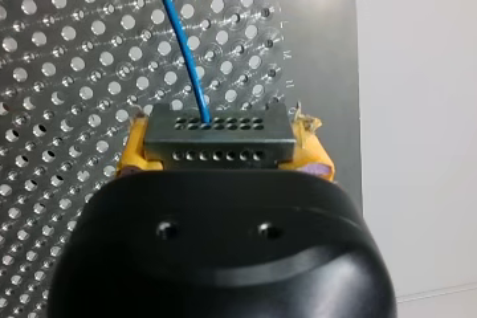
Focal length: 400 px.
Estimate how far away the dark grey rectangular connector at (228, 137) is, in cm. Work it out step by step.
True size ≈ 4.7 cm
Edges: (145, 137), (293, 137)
Size in pixels = 293 - 145 = 148 px
Distance from the camera = focal length × true size / size in pixels = 400 × 4.7 / 148 = 12.7 cm
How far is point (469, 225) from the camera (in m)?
0.346
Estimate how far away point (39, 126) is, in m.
0.289
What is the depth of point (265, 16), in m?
0.268
